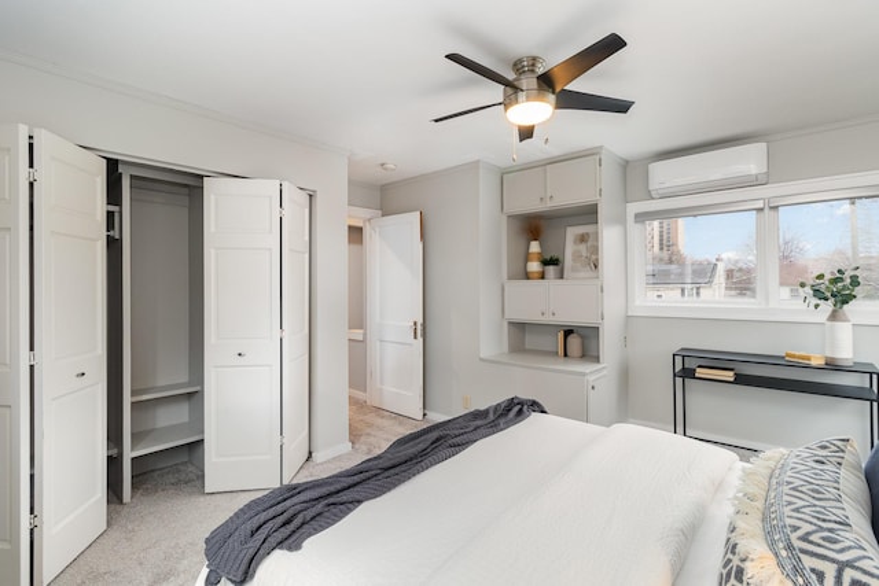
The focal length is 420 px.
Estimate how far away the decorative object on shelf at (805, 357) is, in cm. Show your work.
Edges: (784, 356), (825, 361)
True size ≈ 29.7 cm
Size in pixels = √((825 − 784)² + (361 − 356)²) = 41 px
Depth = focal length × true size / size in pixels = 420 × 29.7 / 41 = 304.2 cm
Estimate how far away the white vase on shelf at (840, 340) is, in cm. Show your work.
Edges: (838, 308), (839, 365)
True size ≈ 38.6 cm
Size in pixels = √((839 − 838)² + (365 − 308)²) = 57 px
Depth = focal length × true size / size in pixels = 420 × 38.6 / 57 = 284.4 cm
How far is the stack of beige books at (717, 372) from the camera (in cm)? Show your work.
Edges: (694, 371), (735, 375)
True size ≈ 31.5 cm
Size in pixels = √((735 − 694)² + (375 − 371)²) = 41 px
Depth = focal length × true size / size in pixels = 420 × 31.5 / 41 = 322.7 cm
